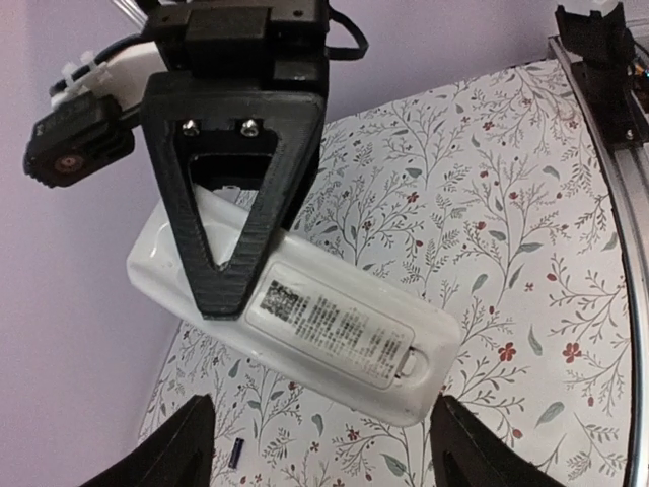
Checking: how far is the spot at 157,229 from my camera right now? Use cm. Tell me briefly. The camera is separated from the spot at 157,229 by 12.1 cm.
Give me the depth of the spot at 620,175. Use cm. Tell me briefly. The camera sees the spot at 620,175 at a depth of 28.6 cm.
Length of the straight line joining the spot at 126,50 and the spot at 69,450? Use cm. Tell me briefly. distance from the spot at 126,50 to the spot at 69,450 is roughly 67.4 cm
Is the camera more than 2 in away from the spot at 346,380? yes
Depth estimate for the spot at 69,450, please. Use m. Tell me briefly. The distance from the camera to the spot at 69,450 is 0.429 m.
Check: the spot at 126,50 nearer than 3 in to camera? no
